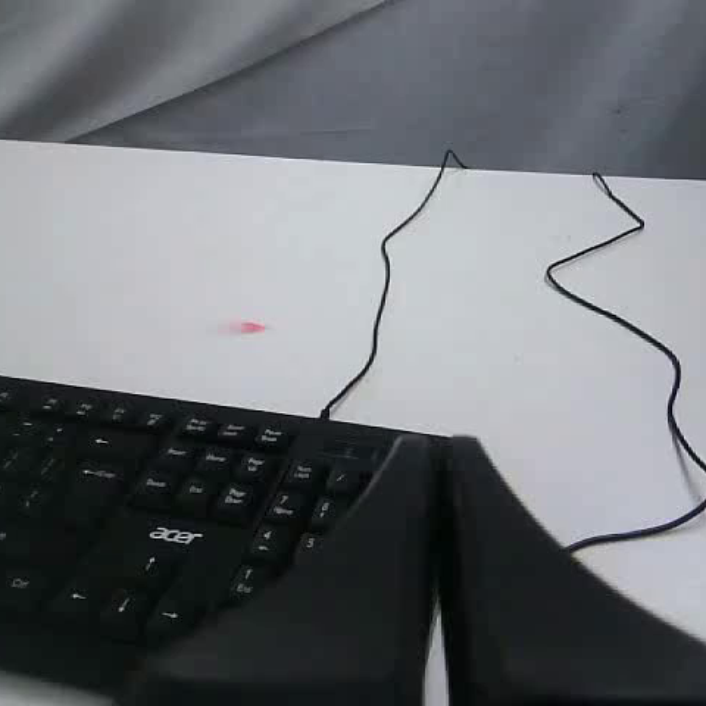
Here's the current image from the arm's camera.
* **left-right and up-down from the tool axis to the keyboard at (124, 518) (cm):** left 12.5, down 10.7
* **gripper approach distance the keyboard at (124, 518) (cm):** 15.5
